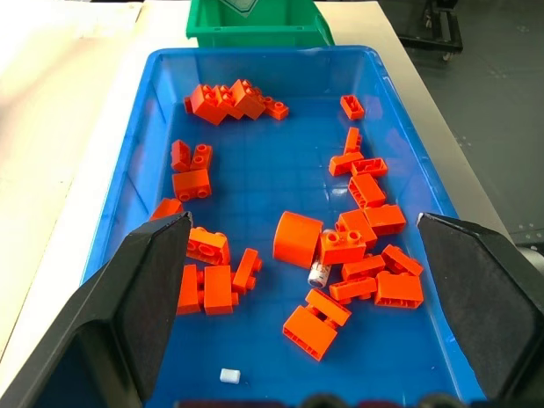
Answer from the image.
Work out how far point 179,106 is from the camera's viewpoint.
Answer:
14.3 inches
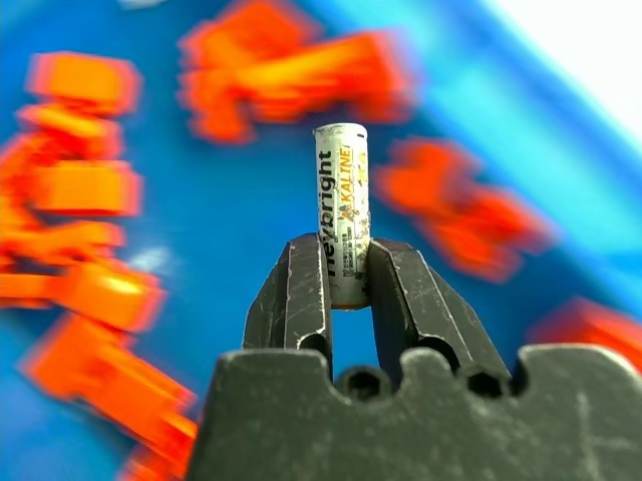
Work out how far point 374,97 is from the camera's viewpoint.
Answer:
6.9 inches
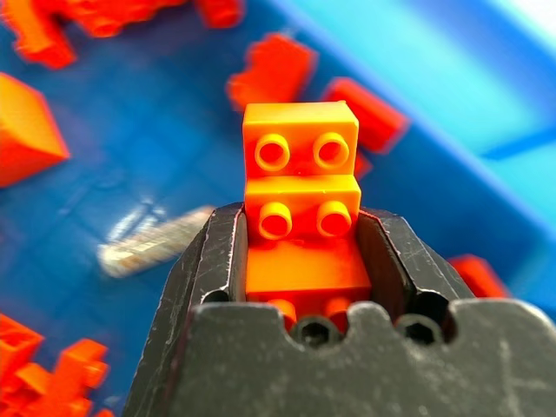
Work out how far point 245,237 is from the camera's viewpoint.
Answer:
3.5 inches
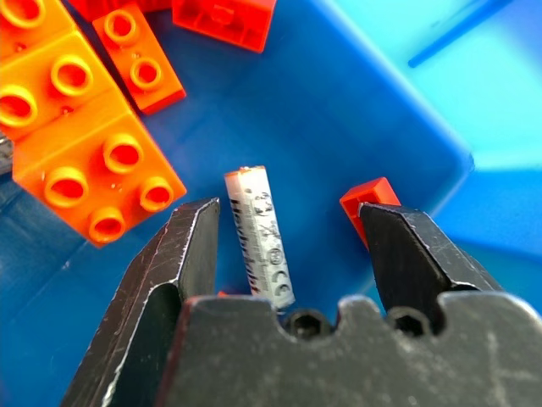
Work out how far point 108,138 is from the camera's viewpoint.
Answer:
3.6 inches
